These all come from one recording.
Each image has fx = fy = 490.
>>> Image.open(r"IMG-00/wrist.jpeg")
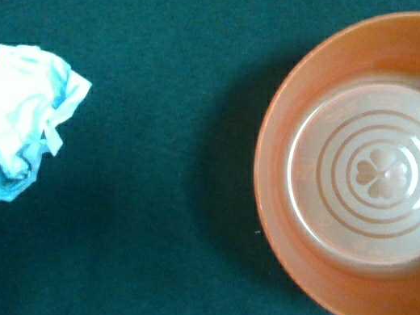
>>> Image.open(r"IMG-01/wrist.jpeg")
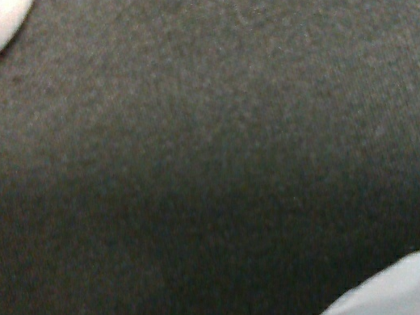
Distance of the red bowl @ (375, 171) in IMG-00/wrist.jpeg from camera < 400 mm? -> yes
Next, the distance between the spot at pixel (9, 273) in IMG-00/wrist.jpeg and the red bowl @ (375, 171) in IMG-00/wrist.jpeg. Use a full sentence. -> The real-world distance between the spot at pixel (9, 273) in IMG-00/wrist.jpeg and the red bowl @ (375, 171) in IMG-00/wrist.jpeg is approximately 176 mm.
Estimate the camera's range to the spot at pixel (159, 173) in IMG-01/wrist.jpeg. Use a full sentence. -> Seen from the camera, the spot at pixel (159, 173) in IMG-01/wrist.jpeg lies at a depth of 82 mm.
